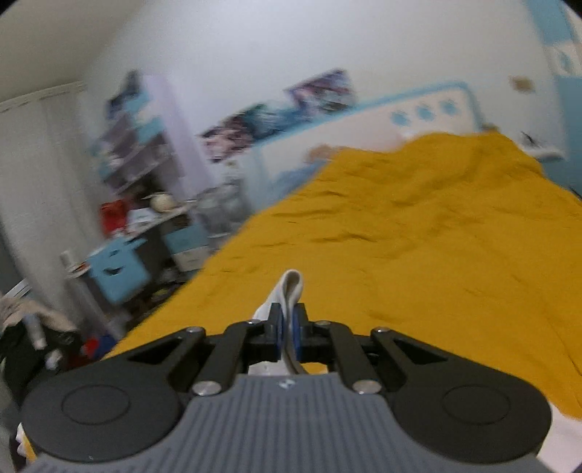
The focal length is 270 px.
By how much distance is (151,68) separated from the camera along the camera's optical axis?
6.039ft

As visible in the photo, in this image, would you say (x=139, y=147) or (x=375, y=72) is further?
(x=139, y=147)

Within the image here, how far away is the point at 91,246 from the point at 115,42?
2.147 meters

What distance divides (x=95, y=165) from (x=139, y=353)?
3115 mm

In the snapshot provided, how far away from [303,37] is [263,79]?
420mm

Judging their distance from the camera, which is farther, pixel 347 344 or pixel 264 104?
pixel 264 104

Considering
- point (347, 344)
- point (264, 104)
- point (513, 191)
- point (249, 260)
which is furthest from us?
point (264, 104)

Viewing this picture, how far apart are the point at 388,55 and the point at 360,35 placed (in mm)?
216

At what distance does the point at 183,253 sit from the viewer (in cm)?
214.9

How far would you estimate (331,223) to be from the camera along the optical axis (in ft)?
3.607

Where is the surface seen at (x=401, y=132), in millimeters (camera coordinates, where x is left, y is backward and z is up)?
(-698, -1454, 690)

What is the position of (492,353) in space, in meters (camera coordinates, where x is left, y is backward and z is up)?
(-0.330, -0.320, -0.171)

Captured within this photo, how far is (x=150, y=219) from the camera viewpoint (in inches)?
85.77

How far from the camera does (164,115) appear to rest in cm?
181.8

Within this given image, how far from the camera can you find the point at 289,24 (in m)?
1.379

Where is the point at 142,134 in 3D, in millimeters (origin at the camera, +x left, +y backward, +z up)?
(1195, -1900, 926)

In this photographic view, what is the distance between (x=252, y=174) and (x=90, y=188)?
181.3 centimetres

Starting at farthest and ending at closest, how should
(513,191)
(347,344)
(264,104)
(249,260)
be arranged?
(264,104), (249,260), (513,191), (347,344)

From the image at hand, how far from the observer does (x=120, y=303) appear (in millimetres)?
1753

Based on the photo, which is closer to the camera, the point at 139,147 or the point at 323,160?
the point at 323,160

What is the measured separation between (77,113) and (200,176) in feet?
6.040

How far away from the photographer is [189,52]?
1685 mm

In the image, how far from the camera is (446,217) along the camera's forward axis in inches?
29.98
